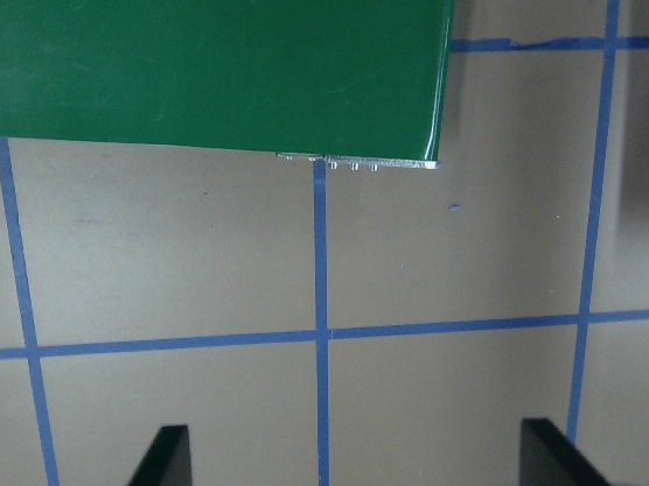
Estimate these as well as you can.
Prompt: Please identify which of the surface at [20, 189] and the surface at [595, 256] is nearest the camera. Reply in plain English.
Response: The surface at [20, 189] is closest.

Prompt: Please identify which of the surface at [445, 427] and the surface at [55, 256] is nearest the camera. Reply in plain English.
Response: The surface at [55, 256] is closest.

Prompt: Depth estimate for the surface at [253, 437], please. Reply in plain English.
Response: It's roughly 49 centimeters from the lens.

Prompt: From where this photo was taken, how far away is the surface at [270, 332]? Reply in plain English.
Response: 47 centimeters.

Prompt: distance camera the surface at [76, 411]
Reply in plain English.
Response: It's 47 centimeters away.

